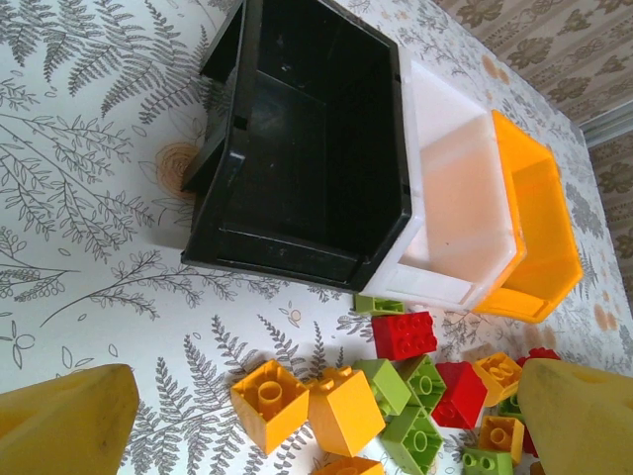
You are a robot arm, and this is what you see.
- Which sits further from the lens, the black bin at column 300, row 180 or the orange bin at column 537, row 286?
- The orange bin
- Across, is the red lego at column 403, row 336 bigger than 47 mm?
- No
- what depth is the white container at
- Approximately 339 mm
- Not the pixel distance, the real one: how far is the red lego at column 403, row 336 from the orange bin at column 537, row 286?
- Approximately 193 mm
